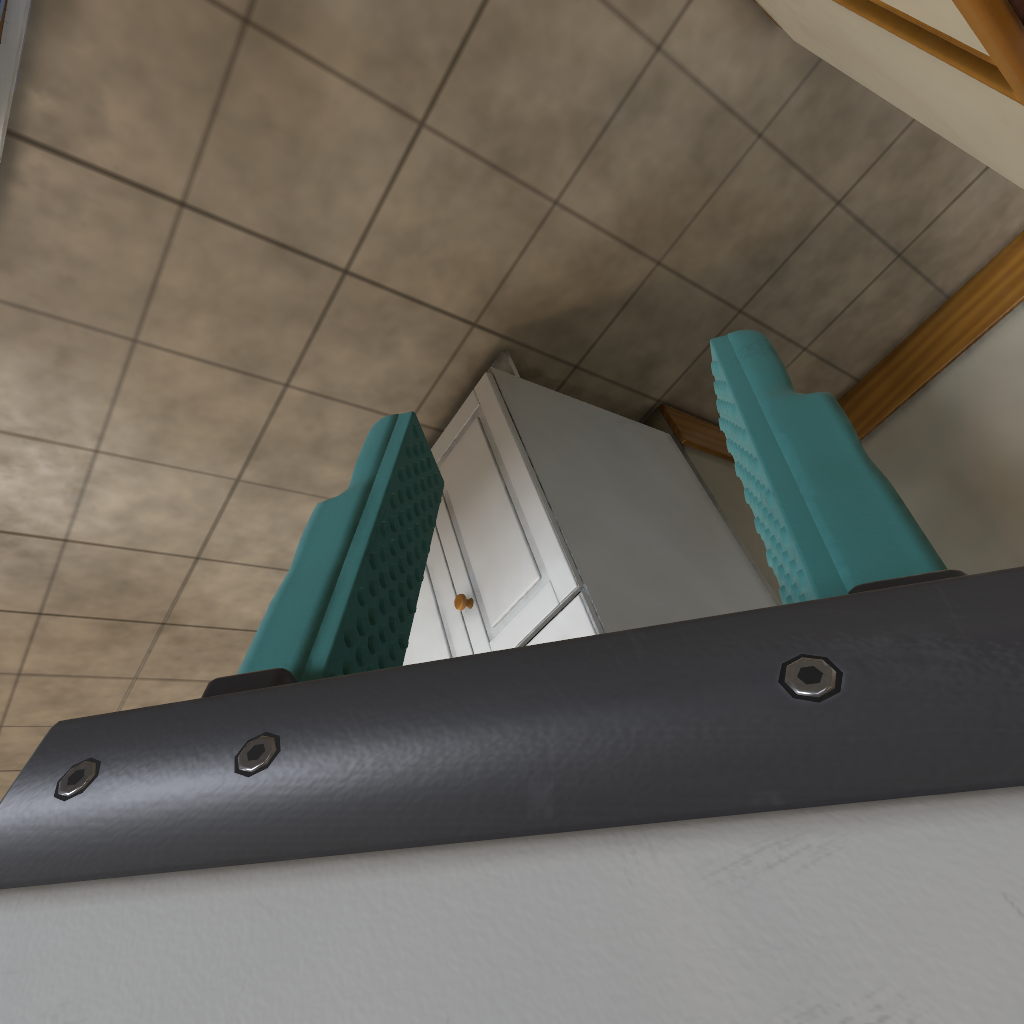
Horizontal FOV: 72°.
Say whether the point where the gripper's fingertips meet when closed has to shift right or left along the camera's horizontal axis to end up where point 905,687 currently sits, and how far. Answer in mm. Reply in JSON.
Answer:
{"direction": "right", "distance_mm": 18}

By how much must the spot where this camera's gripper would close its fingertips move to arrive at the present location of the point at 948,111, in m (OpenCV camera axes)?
(0.491, -0.440, 0.665)

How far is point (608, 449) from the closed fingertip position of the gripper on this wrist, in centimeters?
146.1

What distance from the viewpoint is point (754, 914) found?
0.144 ft

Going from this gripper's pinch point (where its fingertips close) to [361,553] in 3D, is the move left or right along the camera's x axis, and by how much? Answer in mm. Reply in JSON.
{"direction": "left", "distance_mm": 36}

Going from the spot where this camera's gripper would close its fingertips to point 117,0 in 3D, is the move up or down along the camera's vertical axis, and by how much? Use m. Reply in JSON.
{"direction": "up", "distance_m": 0.685}

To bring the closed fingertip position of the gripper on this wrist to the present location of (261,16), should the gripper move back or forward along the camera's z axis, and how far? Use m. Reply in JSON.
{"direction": "forward", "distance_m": 0.887}

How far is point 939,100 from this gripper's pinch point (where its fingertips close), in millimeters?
919

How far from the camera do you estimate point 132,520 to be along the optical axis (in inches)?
66.85

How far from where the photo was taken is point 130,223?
1199 millimetres

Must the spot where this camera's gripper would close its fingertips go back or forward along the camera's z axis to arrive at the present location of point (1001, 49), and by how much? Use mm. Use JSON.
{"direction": "forward", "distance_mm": 275}

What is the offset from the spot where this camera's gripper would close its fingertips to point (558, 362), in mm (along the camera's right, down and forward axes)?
(101, -341, 1564)

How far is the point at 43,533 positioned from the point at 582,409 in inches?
50.67

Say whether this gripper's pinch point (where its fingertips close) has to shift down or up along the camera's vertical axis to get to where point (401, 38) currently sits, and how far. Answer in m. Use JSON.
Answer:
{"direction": "up", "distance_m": 0.721}

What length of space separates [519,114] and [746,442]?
133.1 cm

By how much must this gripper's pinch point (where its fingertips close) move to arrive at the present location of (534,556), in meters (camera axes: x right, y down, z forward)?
(0.029, 0.100, 1.121)

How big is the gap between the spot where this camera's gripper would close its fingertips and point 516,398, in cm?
136.5

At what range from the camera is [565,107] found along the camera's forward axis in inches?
49.76

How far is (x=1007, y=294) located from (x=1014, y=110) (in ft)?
4.887

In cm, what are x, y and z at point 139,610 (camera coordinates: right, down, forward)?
(-102.5, 27.1, 195.1)
